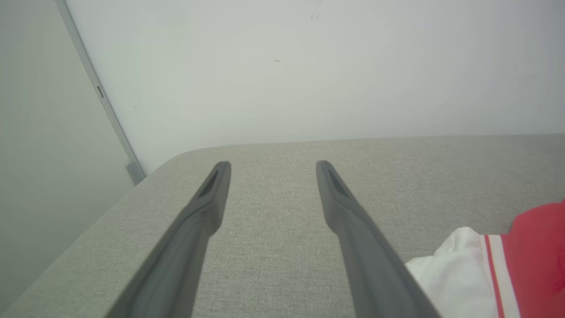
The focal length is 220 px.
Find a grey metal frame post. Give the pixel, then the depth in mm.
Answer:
[106, 106], 726 mm

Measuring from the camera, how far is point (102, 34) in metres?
0.627

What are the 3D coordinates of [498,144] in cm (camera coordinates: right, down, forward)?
(39.1, -1.6, 36.5)

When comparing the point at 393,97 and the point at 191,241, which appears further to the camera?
the point at 393,97

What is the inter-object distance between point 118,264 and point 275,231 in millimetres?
198

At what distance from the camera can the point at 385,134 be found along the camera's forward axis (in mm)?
641

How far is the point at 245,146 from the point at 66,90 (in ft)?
1.878

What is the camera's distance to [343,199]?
8.0cm

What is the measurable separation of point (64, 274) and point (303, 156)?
388 millimetres

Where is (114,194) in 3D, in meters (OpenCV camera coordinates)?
(-0.599, 0.149, 0.765)

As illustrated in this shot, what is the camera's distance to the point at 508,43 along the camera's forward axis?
1.574 ft

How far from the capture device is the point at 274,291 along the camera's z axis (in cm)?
20.2

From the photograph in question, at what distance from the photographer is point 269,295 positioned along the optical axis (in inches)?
7.86

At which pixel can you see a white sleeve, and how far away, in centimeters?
(458,273), 16.7 centimeters

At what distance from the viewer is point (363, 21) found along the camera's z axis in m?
0.514

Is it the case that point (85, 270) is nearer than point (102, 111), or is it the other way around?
point (85, 270)

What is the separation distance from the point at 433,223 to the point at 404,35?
47.9 cm

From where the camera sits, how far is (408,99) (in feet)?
1.914

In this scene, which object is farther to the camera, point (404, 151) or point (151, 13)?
point (151, 13)
